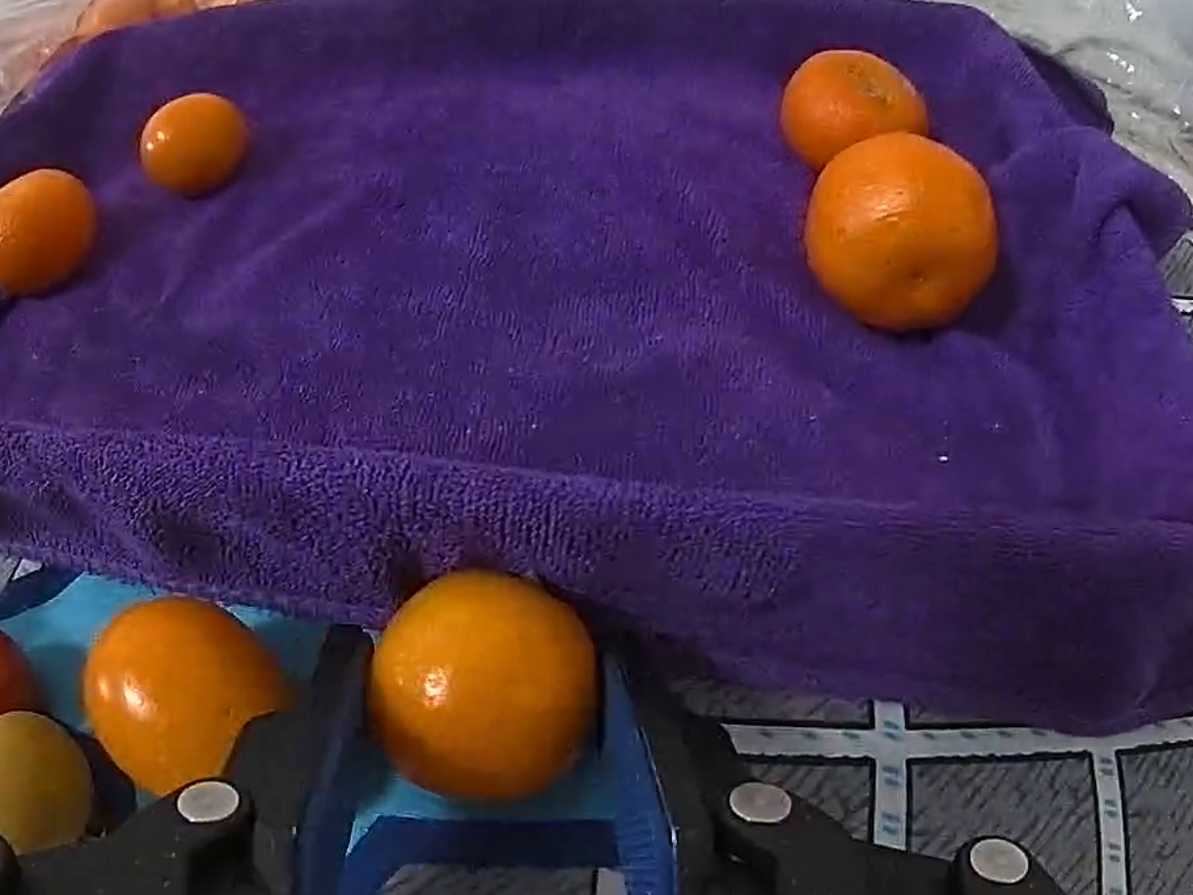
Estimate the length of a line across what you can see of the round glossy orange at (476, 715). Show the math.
Physical span ≈ 3.2 cm
Endpoints: (452, 798), (518, 578)
Span in the image = √((518 − 452)² + (798 − 578)²) = 230 px
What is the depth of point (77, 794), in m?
0.113
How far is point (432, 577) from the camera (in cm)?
11.8
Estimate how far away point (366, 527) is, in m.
0.114
